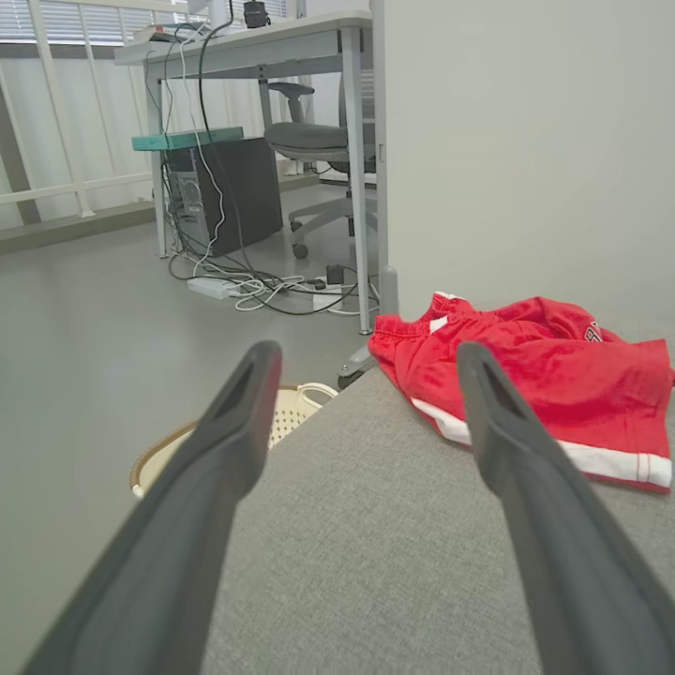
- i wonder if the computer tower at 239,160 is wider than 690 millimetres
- No.
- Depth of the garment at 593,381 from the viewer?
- 32.7 centimetres.
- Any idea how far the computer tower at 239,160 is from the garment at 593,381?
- 186.9 centimetres.
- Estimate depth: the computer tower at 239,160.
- 188.3 centimetres.
